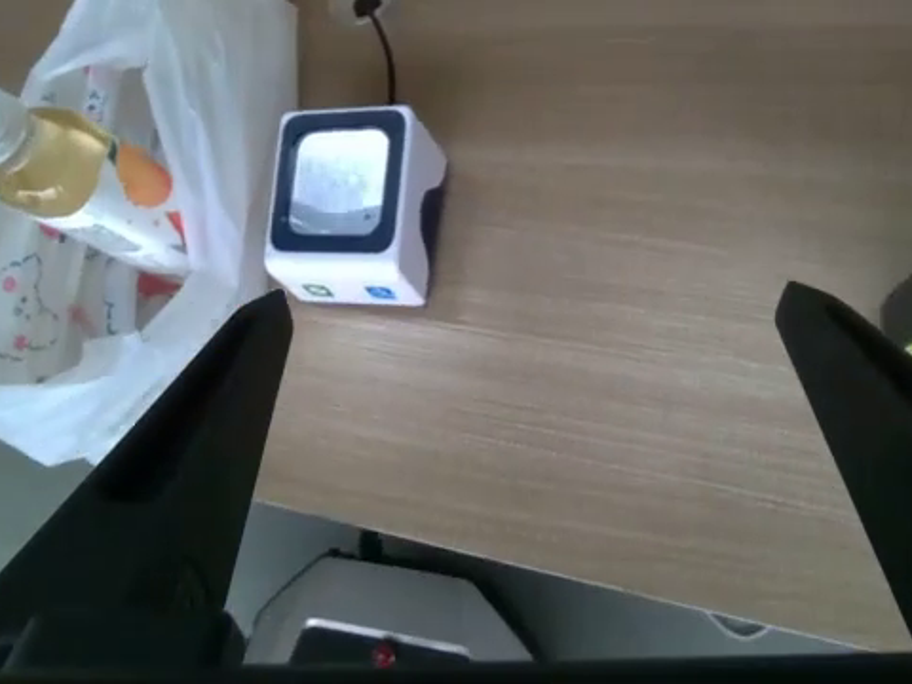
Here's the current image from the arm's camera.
1. narrower than 6 inches, the white barcode scanner? Answer in JSON.
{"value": true}
2. For the log: distance between the bag at column 63, row 335 and the bottle at column 76, row 179? I need it in inches. Answer in JSON.
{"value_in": 6.8}
